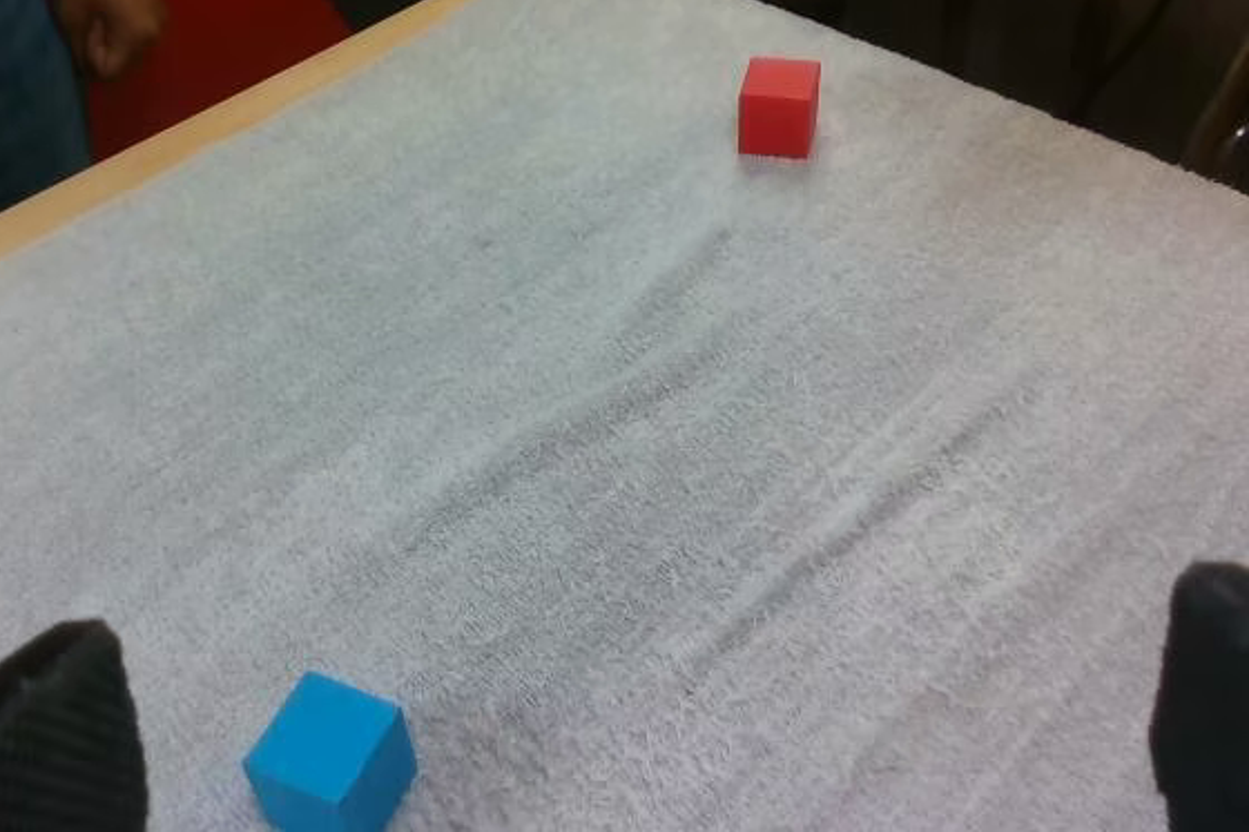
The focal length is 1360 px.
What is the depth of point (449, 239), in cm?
65.1
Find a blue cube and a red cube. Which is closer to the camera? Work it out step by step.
Blue cube: at (328, 766), depth: about 39.6 cm
Red cube: at (781, 85), depth: about 65.2 cm
Compare the depths: 39.6 < 65.2
Closer to the camera: blue cube
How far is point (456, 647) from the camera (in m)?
0.476
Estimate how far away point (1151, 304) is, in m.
0.571
